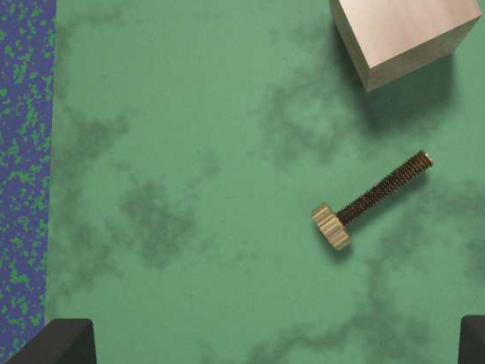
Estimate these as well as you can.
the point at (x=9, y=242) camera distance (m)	0.214
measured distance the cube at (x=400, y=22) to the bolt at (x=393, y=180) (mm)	56
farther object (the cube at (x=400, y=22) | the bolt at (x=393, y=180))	bolt
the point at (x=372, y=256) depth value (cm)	16.6
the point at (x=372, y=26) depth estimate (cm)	13.0
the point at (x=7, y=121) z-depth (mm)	214
